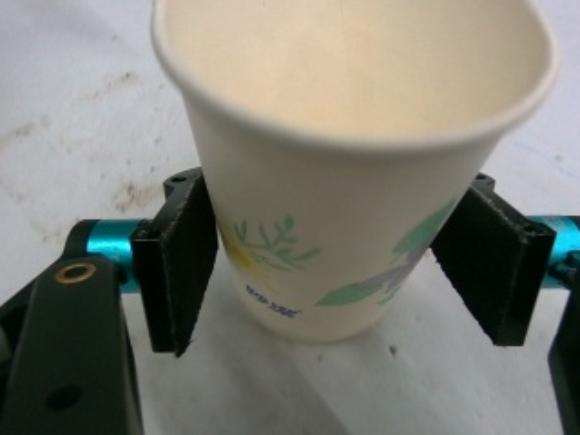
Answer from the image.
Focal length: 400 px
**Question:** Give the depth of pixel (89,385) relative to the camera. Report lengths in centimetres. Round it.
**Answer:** 5 centimetres

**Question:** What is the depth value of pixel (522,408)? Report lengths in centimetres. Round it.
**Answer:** 11 centimetres

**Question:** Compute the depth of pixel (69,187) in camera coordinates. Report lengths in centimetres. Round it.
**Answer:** 15 centimetres

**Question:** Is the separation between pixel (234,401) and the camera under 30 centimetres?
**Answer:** yes

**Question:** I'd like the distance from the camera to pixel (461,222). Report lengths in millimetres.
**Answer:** 88 millimetres

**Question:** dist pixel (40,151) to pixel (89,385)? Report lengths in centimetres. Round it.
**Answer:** 15 centimetres

